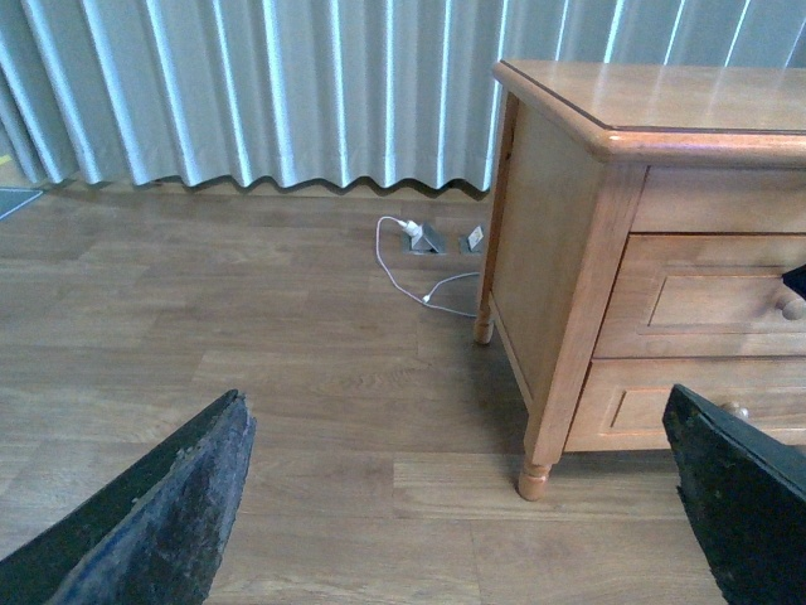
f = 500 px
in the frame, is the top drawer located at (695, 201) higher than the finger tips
yes

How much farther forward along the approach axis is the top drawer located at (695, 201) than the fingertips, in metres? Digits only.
0.345

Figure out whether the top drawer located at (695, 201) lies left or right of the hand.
right

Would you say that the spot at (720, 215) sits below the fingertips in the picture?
no

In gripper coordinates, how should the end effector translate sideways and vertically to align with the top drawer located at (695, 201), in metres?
right: 0.247 / down: 0.066

